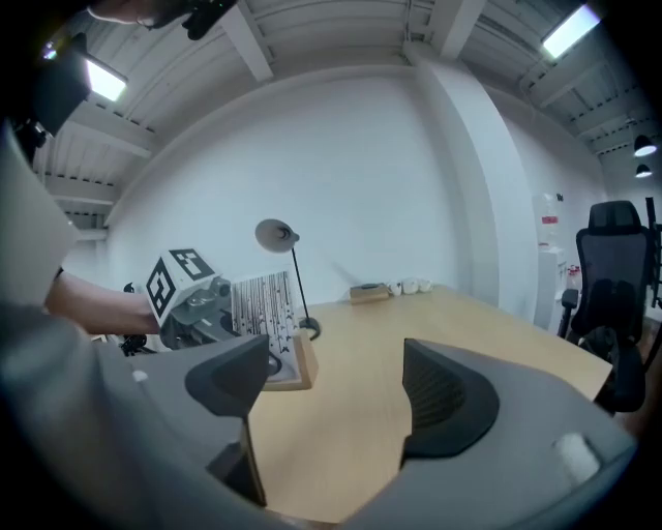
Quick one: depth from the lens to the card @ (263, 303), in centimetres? 17.5 centimetres.
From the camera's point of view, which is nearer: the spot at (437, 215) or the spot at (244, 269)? The spot at (437, 215).
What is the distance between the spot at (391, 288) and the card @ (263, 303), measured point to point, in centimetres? 86.6 centimetres.
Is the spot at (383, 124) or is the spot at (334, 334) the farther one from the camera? The spot at (383, 124).
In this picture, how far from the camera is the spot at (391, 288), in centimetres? 91.6 centimetres.
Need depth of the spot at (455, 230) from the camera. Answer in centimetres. 92.1 centimetres.
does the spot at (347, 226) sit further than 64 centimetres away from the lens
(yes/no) Yes.
